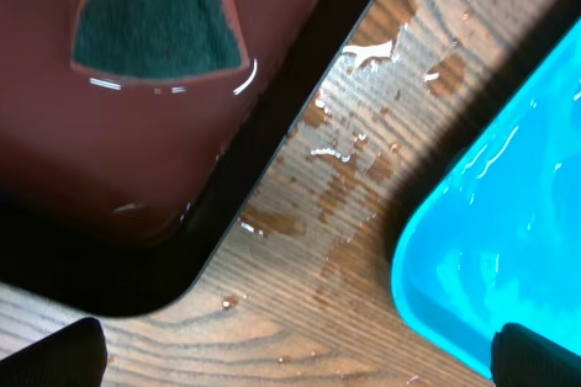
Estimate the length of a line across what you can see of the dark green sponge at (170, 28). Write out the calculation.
Actual size ~ 4.1 cm
Edges: (77, 28), (231, 28)
Size in the image = 231 - 77 = 154 px
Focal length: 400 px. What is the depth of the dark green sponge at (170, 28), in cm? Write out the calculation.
Distance from the camera = focal length * actual size / size in the image = 400 * 4.1 / 154 = 10.6 cm
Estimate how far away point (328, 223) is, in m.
0.180
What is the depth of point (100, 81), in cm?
13.6
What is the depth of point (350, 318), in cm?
20.3
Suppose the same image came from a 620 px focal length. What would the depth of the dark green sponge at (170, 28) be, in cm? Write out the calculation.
Distance from the camera = focal length * actual size / size in the image = 620 * 4.1 / 154 = 16.5 cm
